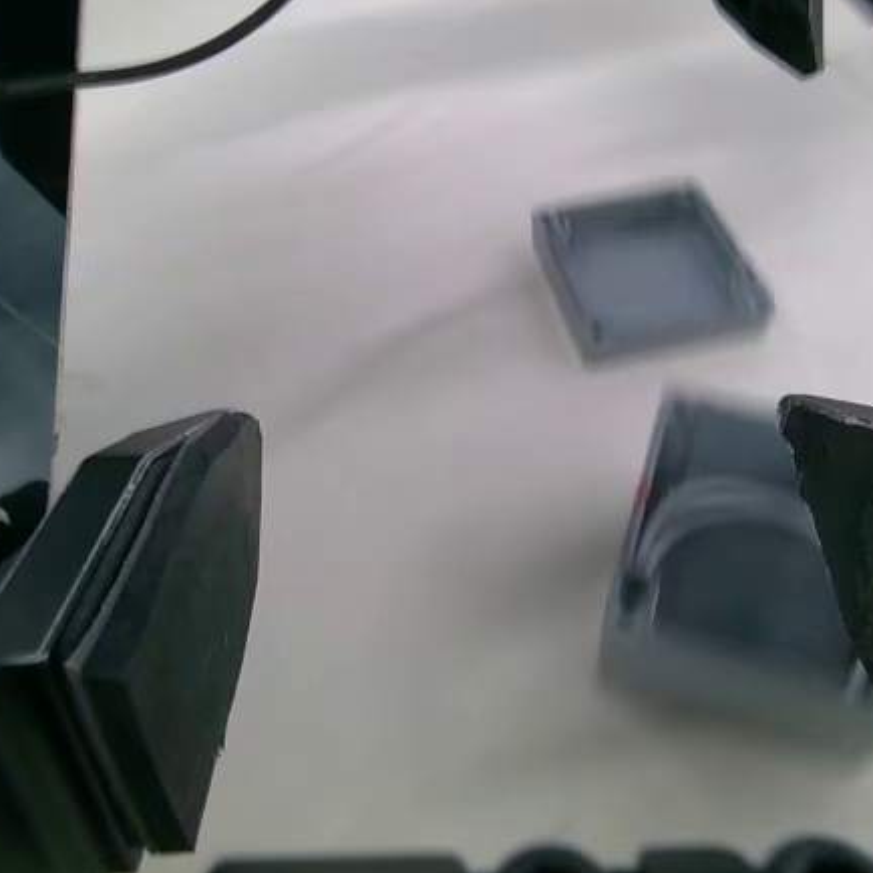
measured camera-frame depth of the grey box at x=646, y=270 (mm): 300
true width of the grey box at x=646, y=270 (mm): 72
